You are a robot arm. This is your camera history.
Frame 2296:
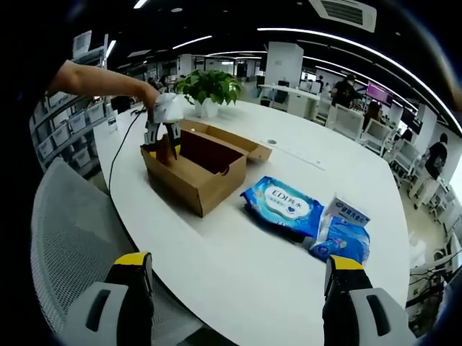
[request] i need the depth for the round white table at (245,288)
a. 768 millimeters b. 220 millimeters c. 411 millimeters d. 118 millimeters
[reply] b
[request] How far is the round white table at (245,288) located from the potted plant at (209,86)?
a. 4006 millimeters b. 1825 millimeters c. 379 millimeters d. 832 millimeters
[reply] d
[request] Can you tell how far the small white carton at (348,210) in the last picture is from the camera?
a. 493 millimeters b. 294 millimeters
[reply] b
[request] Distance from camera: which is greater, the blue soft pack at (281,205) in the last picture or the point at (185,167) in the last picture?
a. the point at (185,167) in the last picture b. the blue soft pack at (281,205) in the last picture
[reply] a
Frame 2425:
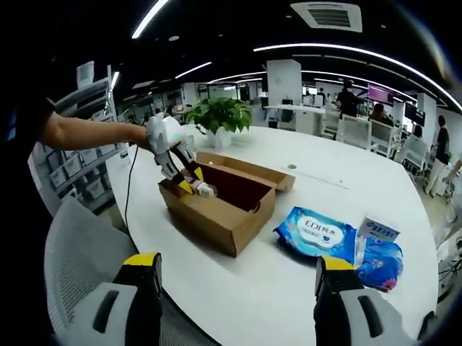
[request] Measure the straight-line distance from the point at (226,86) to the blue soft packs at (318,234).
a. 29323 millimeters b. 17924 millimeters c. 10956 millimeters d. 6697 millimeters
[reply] d
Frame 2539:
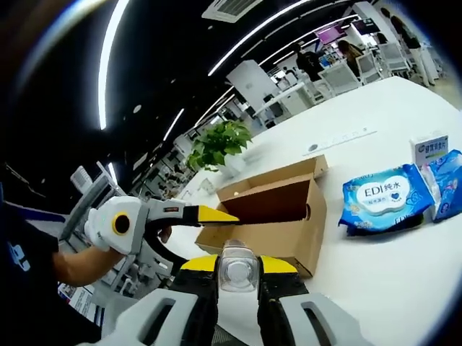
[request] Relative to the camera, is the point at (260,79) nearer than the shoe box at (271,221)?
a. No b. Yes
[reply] a
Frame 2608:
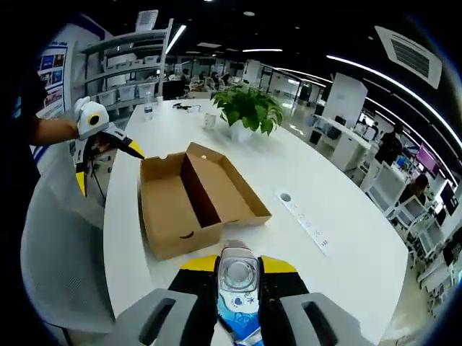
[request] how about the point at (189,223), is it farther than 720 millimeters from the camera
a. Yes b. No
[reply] b
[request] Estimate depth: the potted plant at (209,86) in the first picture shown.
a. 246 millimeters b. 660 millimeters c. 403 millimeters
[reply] b
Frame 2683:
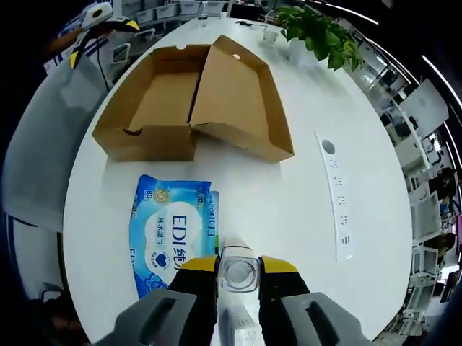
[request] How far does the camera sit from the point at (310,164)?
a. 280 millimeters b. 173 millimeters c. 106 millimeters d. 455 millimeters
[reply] a
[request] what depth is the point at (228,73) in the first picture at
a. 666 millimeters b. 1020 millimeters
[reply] a
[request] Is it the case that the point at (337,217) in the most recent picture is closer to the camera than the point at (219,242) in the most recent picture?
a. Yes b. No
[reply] b
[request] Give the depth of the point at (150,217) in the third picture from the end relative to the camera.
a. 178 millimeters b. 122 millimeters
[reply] a
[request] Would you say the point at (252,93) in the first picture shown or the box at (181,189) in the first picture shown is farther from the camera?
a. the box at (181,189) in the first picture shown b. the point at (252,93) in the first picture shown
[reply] b
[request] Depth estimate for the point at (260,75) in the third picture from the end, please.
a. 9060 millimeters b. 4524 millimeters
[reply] b
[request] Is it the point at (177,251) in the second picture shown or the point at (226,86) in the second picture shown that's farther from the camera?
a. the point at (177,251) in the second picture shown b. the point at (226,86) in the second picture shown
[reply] b
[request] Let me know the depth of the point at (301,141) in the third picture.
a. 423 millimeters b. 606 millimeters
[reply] b
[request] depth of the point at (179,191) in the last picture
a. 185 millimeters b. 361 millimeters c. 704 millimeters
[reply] a
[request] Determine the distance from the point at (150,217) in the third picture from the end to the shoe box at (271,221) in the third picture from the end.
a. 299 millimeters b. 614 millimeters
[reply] a
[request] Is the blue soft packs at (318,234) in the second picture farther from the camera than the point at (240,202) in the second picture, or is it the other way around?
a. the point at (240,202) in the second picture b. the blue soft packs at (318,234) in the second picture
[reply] a
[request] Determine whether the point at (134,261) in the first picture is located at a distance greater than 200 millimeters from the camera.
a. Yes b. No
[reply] b
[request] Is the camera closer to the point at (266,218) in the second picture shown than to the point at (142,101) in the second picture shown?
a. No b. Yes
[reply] b
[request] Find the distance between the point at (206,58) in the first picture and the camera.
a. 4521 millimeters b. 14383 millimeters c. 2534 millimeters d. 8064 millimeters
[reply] a
